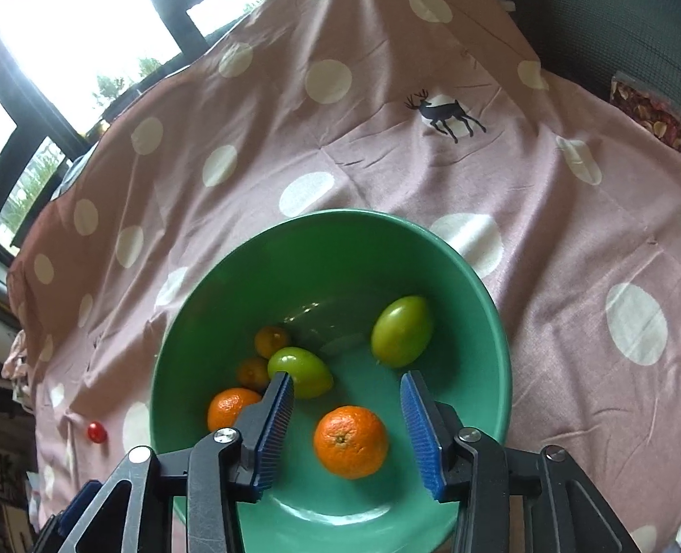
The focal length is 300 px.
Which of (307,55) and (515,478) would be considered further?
(307,55)

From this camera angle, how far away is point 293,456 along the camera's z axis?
7.08 inches

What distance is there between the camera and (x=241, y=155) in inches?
15.61

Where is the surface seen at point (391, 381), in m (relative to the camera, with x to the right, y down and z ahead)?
(0.033, 0.068, 0.186)

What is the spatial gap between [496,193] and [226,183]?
341 mm

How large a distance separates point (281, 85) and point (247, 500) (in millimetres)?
480

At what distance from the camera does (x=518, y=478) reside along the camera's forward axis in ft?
0.190

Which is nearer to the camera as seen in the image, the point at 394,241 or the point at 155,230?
the point at 394,241

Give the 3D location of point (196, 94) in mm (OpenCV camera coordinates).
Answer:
(-247, -316, 404)

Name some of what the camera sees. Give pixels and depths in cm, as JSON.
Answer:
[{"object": "green fruit", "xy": [402, 331], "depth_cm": 17.3}, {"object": "big orange", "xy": [351, 441], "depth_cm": 14.1}, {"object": "green bowl", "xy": [477, 288], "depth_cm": 11.7}]

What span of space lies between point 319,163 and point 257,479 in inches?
13.59

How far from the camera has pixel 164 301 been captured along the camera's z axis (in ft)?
1.067

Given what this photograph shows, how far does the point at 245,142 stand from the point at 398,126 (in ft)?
0.717

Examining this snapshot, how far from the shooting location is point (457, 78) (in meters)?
0.311

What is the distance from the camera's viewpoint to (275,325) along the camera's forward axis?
0.740ft

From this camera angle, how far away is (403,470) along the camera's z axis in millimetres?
151

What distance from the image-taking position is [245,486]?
5.8cm

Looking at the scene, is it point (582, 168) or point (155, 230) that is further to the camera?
point (155, 230)
